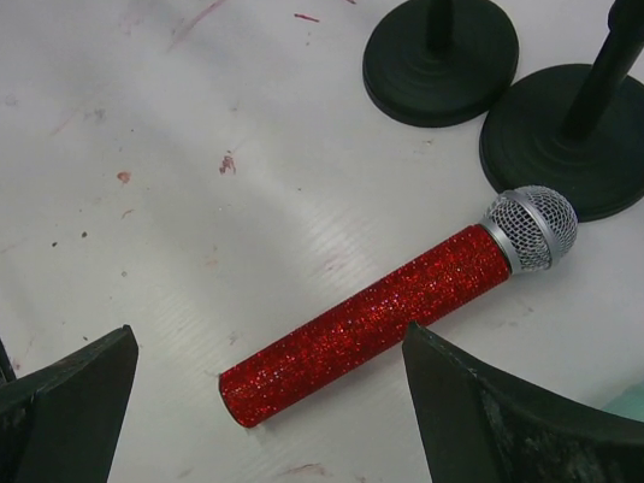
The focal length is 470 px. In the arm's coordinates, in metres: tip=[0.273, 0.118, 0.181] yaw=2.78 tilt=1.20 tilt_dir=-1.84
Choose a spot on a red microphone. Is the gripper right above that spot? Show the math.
Red microphone: pixel (527, 230)
Spot straight below the gripper: (336, 380)
Offset right in the picture ≈ 0.112 m
Offset up in the picture ≈ 0.073 m
Picture right, in the arm's axes = (cos(yaw), sin(yaw)) = (cos(2.78), sin(2.78)) = (-0.935, 0.354)
Picture up, in the arm's axes = (-sin(yaw), cos(yaw)) = (-0.354, -0.935)
Move = offset right × picture right + offset up × picture up = 0.112 × (-0.935, 0.354) + 0.073 × (-0.354, -0.935) = (-0.131, -0.029) m
New position = tip + move = (0.273, 0.118) + (-0.131, -0.029) = (0.142, 0.089) m
Length of the move = √((-0.131)² + (-0.029)²) = 0.134 m
Lined up (within 0.02 m)? 0.134 ≥ 0.02, so no
